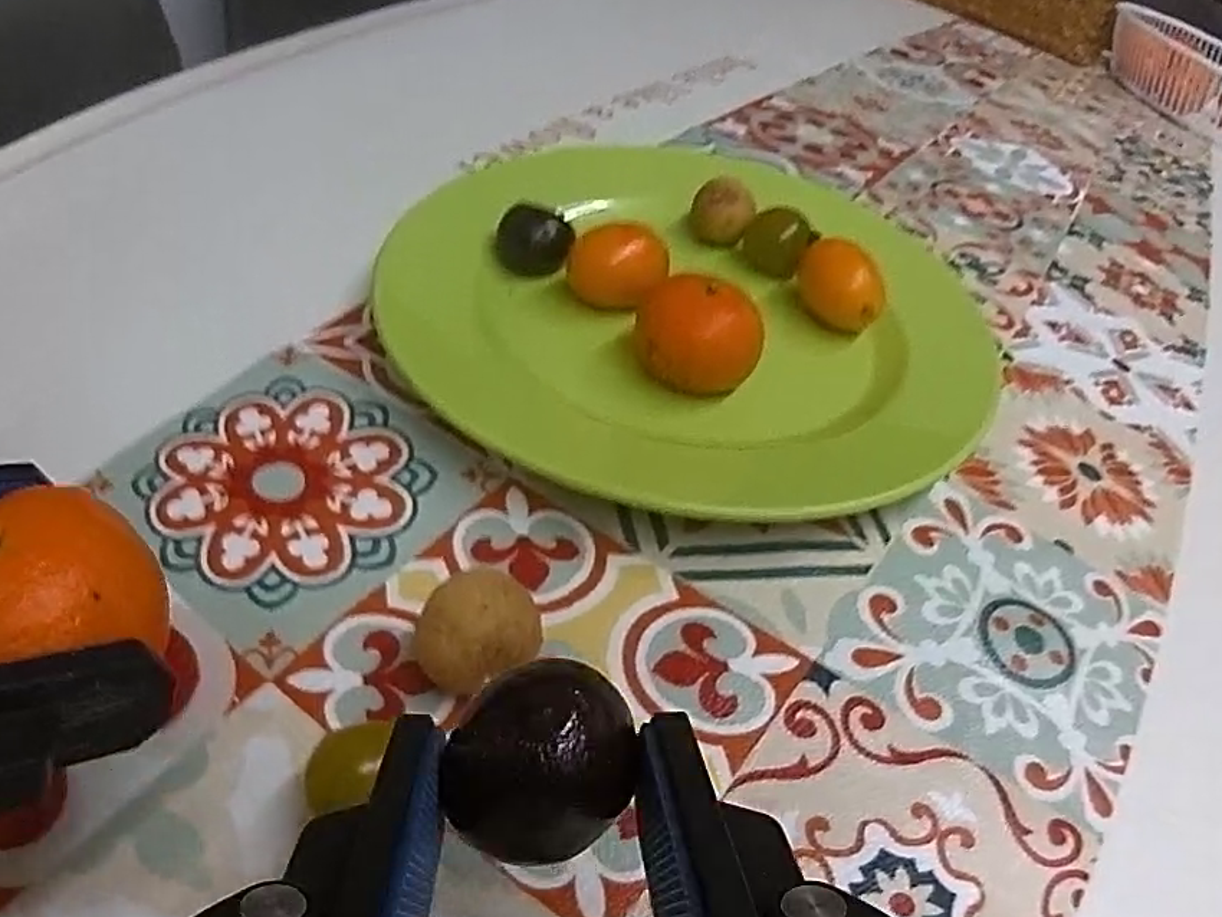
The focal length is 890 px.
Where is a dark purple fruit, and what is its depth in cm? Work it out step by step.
Position in the image: (539, 765)
Opposite edges: (465, 838), (614, 689)
Size in the image = √((614 - 465)² + (838 - 689)²) = 211 px
Actual size ≈ 2.8 cm
Distance from the camera = focal length × actual size / size in the image = 890 × 2.8 / 211 = 11.8 cm
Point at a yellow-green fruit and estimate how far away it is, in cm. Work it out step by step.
Position in the image: (475, 628)
Opposite edges: (417, 663), (528, 596)
Size in the image = √((528 - 417)² + (663 - 596)²) = 130 px
Actual size ≈ 2.9 cm
Distance from the camera = focal length × actual size / size in the image = 890 × 2.9 / 130 = 19.9 cm
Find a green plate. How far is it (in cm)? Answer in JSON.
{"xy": [843, 421], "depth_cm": 27.0}
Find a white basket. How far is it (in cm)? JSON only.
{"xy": [1193, 76], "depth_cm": 59.0}
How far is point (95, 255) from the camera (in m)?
0.340
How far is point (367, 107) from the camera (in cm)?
45.1
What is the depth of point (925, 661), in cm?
21.7
